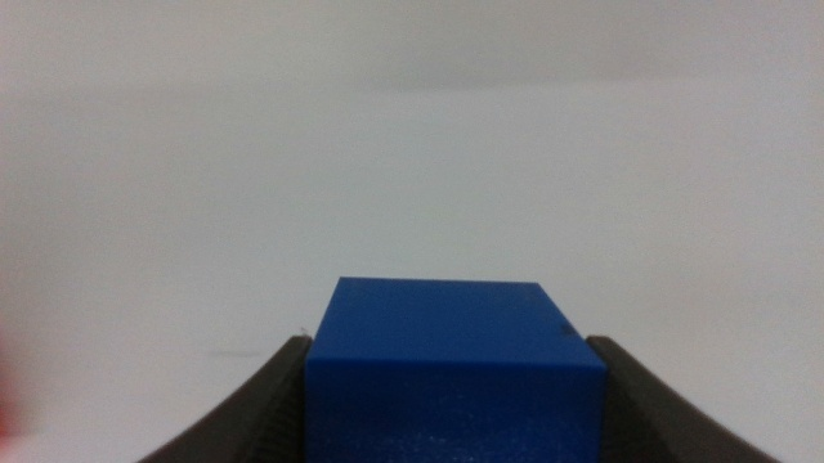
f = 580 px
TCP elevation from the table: 17 centimetres
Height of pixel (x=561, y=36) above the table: 0 centimetres
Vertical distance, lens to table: 29 centimetres
